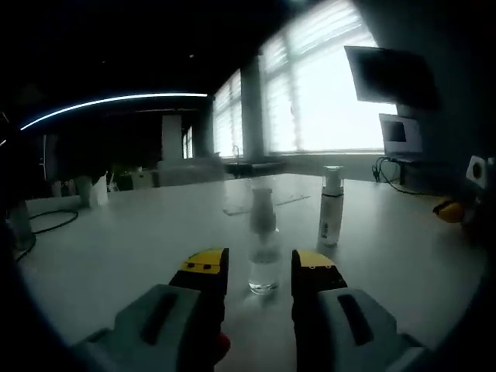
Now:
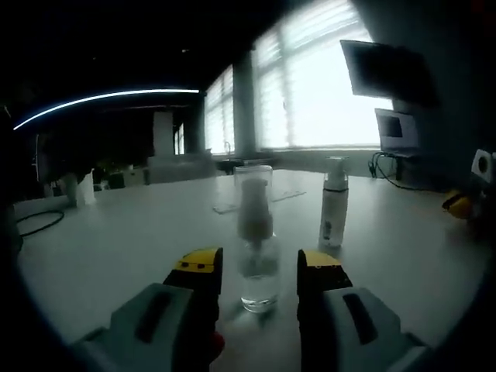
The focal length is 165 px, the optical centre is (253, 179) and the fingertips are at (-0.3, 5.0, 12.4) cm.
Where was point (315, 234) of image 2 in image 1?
[314, 234]
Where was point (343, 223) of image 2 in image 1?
[339, 224]
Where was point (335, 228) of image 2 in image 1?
[331, 227]
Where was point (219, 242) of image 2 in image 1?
[229, 240]
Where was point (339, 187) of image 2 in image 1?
[335, 193]
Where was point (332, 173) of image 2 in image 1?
[329, 181]
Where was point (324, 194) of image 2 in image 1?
[322, 198]
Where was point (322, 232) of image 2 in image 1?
[320, 232]
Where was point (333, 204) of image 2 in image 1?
[330, 208]
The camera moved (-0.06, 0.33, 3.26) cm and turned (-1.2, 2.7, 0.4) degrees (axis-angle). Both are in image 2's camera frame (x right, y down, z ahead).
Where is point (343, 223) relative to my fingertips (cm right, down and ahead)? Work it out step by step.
Same point in image 1: (339, 224)
Lens distortion: noticeable, but triangulation still works here
Corrected for the turn = (339, 224) rotated by (1.2, -2.7, -0.4) degrees = (329, 219)
Shift in x = 329 - 343 = -14 px
Pixels from centre = 329 - 253 = 76 px
Depth = (focal length * move right - pixels from centre * move ahead) / shift = (165 * (-0.06) - 76 * 3.26) / (-14) = (-9.9 - 247.76) / (-14) = -257.66 / (-14) = 18.4 cm
Right of the camera: about 11.6 cm
Down from the camera: about 5.7 cm
From the fingertips = (right, down, depth) - fingertips = (11.6, 5.7, 18.4) - (-0.3, 5.0, 12.4) = (11.9, 0.7, 6.0) cm
Between the fingers? no
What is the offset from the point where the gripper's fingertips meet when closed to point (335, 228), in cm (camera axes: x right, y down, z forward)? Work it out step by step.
Same point in image 1: (331, 227)
Lens distortion: noticeable, but triangulation still works here
Corrected for the turn = (331, 227) rotated by (1.2, -2.7, -0.4) degrees = (322, 222)
Shift in x = 322 - 335 = -13 px
Pixels from centre = 322 - 253 = 69 px
Depth = (focal length * move right - pixels from centre * move ahead) / shift = (165 * (-0.06) - 69 * 3.26) / (-13) = (-9.9 - 224.94) / (-13) = -234.84 / (-13) = 18.1 cm
Right of the camera: about 10.2 cm
Down from the camera: about 6.1 cm
From the fingertips = (right, down, depth) - fingertips = (10.2, 6.1, 18.1) - (-0.3, 5.0, 12.4) = (10.5, 1.1, 5.7) cm
Between the fingers? no
